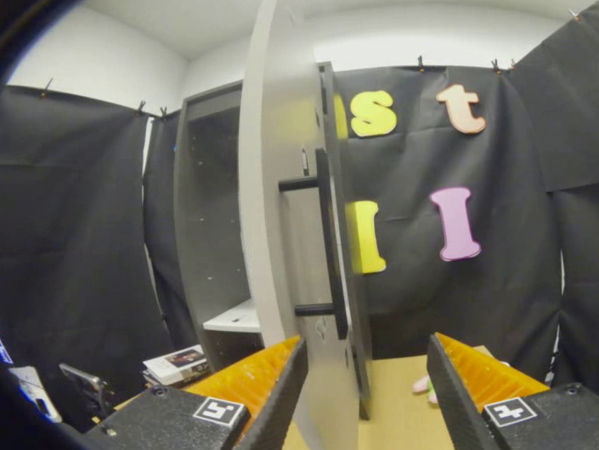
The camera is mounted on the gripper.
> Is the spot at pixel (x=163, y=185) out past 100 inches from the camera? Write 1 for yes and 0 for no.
0
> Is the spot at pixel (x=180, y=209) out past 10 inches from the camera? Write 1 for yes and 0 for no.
1
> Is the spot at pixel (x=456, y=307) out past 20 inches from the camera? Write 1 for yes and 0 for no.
1
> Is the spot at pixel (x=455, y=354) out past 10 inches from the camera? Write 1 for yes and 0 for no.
0
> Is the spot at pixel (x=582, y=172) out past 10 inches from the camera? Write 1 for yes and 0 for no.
1
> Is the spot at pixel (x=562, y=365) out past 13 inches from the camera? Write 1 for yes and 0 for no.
1
